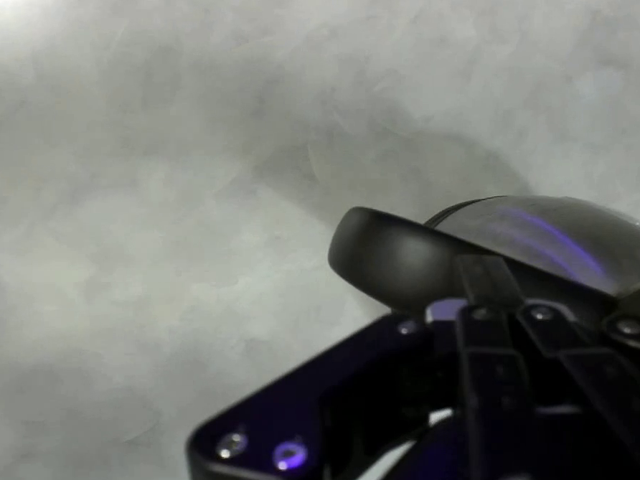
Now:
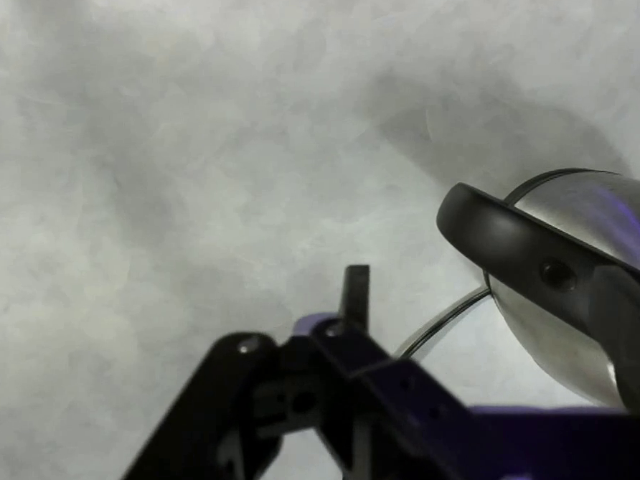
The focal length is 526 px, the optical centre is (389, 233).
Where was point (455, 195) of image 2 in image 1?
[350, 221]
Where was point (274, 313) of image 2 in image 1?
[137, 415]
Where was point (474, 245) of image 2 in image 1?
[380, 279]
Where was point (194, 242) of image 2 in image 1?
[18, 335]
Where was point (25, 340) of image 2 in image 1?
out of view
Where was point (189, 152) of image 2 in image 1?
[5, 218]
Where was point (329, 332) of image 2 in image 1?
on the gripper
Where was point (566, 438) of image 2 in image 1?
on the gripper
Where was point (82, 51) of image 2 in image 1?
out of view
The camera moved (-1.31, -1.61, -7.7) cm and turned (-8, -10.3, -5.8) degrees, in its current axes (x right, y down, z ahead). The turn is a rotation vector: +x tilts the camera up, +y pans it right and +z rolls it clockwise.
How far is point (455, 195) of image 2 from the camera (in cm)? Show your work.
Match in image 1: (350, 221)
Lens distortion: small
Without the rotation = (350, 221) rotated by (8, 10.3, 5.8) degrees = (450, 147)
Disparity in y = 147 − 195 = -48 px
Pixels from centre = 147 − 233 = -86 px
Depth = (focal length × move down − pixels from centre × move ahead) / disparity = (526 × (-1.61) − (-86) × (-7.7)) / (-48) = (-846.86 − 662.2) / (-48) = -1509.06 / (-48) = 31.4 cm
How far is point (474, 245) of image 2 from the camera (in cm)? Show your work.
Match in image 1: (380, 279)
Lens distortion: small
Without the rotation = (380, 279) rotated by (8, 10.3, 5.8) degrees = (474, 209)
Disparity in y = 209 − 245 = -36 px
Pixels from centre = 209 − 233 = -24 px
Depth = (focal length × move down − pixels from centre × move ahead) / disparity = (526 × (-1.61) − (-24) × (-7.7)) / (-36) = (-846.86 − 184.8) / (-36) = -1031.66 / (-36) = 28.7 cm
